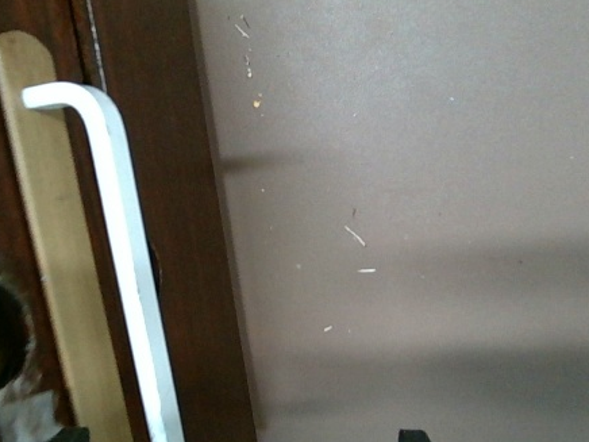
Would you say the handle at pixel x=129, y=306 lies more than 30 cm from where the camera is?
No
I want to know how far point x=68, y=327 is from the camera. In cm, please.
19.0 cm
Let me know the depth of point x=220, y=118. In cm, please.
33.3 cm
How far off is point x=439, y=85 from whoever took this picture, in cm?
29.5 cm
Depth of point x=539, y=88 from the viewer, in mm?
282 mm
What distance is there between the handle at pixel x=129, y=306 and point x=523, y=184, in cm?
21.9 cm
